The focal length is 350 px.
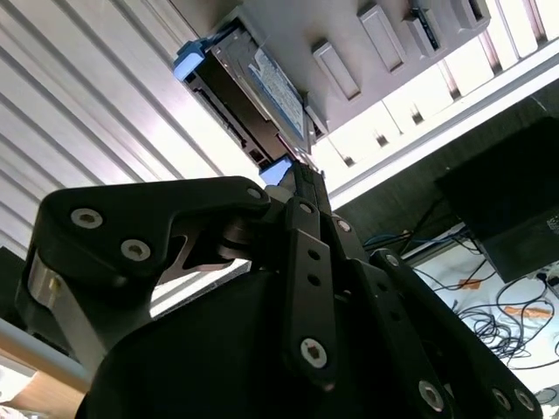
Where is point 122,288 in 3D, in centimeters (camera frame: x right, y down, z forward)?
(-3.3, 1.7, 7.2)

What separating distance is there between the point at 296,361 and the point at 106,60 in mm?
346

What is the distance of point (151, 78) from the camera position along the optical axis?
1.075ft

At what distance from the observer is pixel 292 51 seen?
0.304 metres

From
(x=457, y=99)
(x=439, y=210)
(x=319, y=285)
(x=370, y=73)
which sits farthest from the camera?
(x=439, y=210)

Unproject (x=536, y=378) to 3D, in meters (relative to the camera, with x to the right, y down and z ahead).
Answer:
(1.276, 0.846, 1.691)

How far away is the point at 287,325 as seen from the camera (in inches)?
2.70

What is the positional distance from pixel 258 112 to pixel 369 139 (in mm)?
199

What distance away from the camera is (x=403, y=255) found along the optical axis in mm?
1213

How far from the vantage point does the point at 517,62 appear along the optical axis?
1.022ft

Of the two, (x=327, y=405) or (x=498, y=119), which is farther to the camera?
(x=498, y=119)

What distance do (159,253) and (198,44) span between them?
0.132m

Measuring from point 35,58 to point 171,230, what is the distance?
0.336 metres

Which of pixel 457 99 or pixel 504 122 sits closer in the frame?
pixel 457 99

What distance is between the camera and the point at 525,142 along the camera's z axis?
113.3 cm

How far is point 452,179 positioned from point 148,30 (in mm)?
1200

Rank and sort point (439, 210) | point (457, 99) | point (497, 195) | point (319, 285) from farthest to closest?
point (439, 210), point (497, 195), point (457, 99), point (319, 285)

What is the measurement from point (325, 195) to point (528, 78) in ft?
0.987

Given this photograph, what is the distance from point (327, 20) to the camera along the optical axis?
0.953ft

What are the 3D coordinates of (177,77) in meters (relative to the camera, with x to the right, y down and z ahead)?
(-0.049, -0.064, 0.168)

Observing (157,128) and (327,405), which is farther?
(157,128)

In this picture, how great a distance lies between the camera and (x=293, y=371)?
0.062 m

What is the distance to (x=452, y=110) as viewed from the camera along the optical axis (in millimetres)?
337
